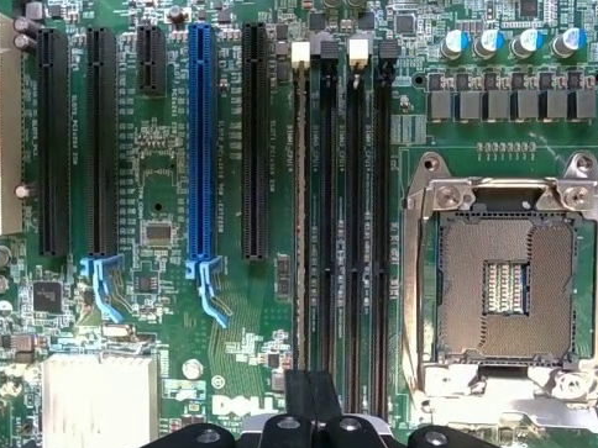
Input: The spot at [24, 275] is how far from the camera in cm?
Output: 19.8 centimetres
Input: Depth to the spot at [309, 211], please. [cm]
Output: 19.2 centimetres
Input: what is distance of the spot at [459, 151] to the camera
[cm]
Output: 19.0 centimetres
Input: Range to the spot at [72, 415] in cm?
Output: 19.2 centimetres
